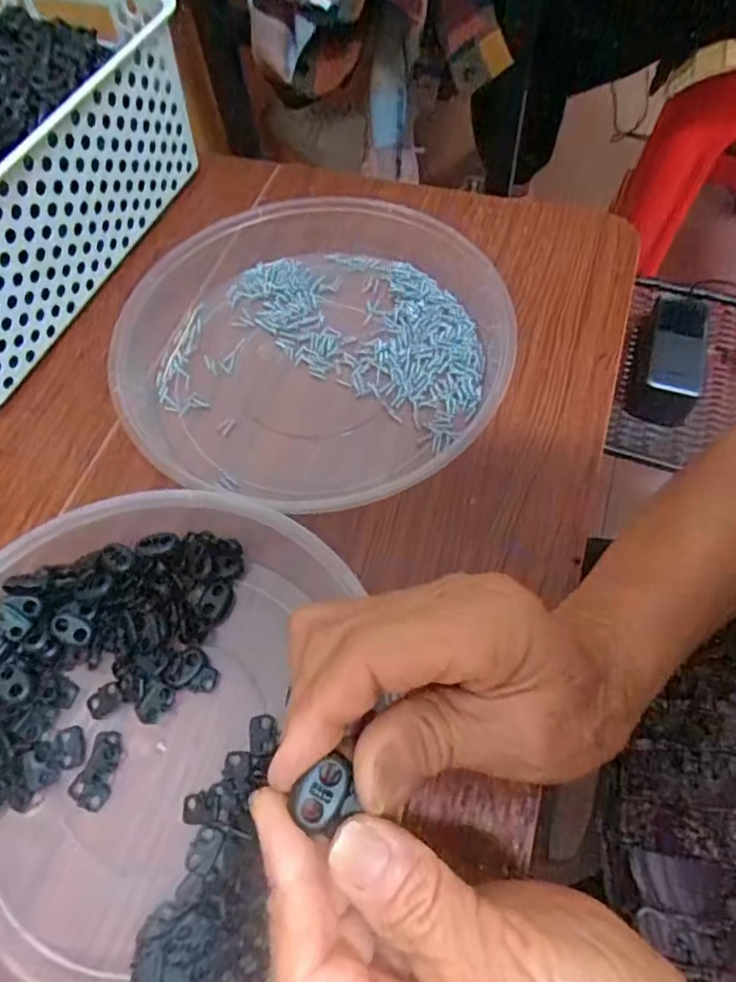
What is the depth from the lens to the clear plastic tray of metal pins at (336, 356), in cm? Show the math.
Opposite edges: (106, 361), (515, 361)
Actual size parallel to the image plane ~ 25.6 cm
Size in the image = 515 - 106 = 409 px
Focal length ~ 600 px
Distance from the camera = focal length * actual size / size in the image = 600 * 25.6 / 409 = 37.6 cm
